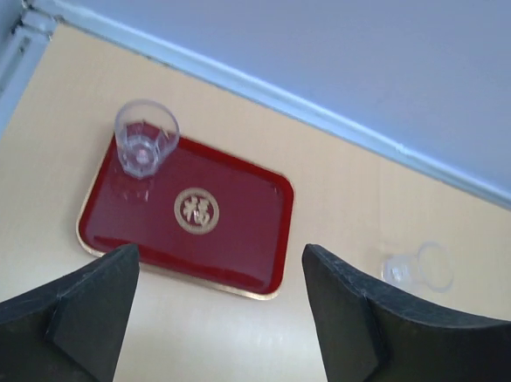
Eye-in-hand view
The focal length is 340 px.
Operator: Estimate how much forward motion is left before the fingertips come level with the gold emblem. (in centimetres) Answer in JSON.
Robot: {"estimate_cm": 18.7}
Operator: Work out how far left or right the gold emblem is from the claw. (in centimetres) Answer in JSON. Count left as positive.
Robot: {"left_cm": 4.0}
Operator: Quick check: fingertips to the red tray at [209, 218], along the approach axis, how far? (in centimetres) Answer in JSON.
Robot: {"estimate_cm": 17.7}
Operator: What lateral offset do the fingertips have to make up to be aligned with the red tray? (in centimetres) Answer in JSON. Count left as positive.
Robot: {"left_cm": 2.3}
